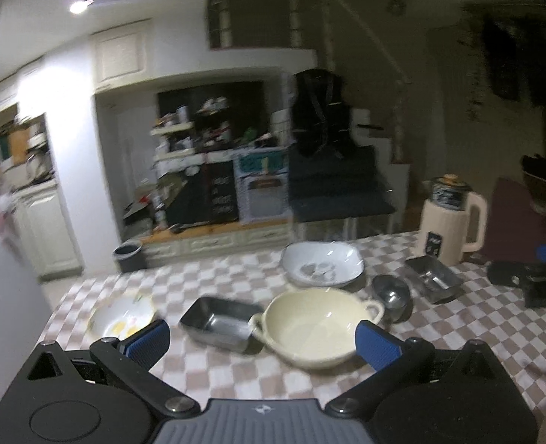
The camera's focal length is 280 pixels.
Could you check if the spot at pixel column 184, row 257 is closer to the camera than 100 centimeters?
no
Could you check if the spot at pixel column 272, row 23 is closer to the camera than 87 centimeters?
no
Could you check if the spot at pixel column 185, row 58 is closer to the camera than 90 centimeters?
no
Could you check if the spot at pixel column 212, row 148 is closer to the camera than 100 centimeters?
no
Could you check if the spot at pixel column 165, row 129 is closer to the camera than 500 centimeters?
yes
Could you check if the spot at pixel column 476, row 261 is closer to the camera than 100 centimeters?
yes
